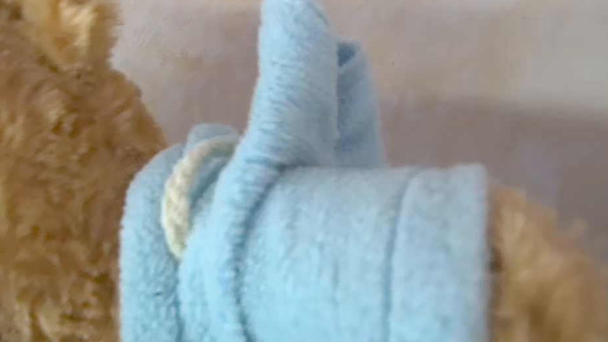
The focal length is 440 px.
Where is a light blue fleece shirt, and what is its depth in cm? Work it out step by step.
Position in the image: (317, 306)
Endpoints: (120, 273), (488, 304)
Span in pixels = sqrt((488 - 120)^2 + (304 - 273)^2) = 369 px
Real span ≈ 6.5 cm
Distance from the camera = focal length * real span / span in pixels = 440 * 6.5 / 369 = 7.8 cm
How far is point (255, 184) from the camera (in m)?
0.08
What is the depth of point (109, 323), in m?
0.11
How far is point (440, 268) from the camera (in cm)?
6.3
